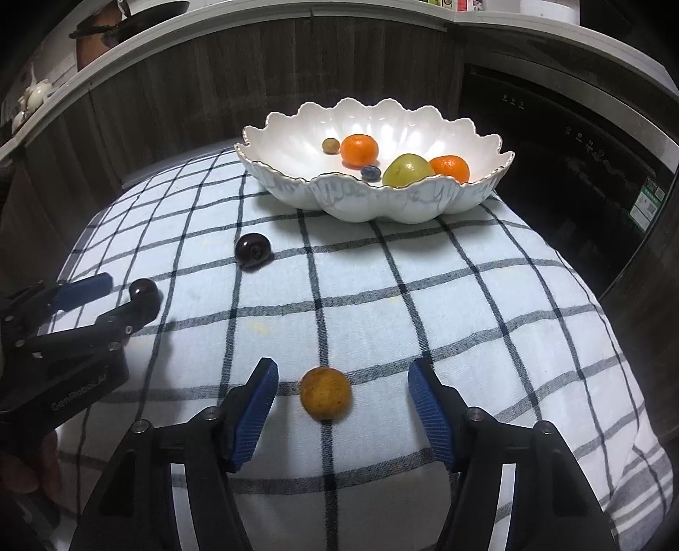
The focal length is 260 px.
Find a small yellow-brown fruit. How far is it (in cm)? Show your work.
Pixel: (326, 393)
Edge pixels: (299, 396), (352, 391)
Apparent size = sqrt((352 - 299)^2 + (396 - 391)^2) = 53 px
Actual size: about 2.5 cm
Depth = focal length * actual size / apparent size = 260 * 2.5 / 53 = 12.3 cm
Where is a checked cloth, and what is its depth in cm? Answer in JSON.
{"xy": [425, 318], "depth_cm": 16.2}
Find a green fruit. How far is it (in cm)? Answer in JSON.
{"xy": [406, 171], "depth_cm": 19.6}
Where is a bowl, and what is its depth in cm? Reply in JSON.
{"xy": [297, 140], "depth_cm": 30.0}
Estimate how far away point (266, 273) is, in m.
0.19
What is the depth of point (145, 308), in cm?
13.4
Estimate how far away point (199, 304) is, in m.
0.17
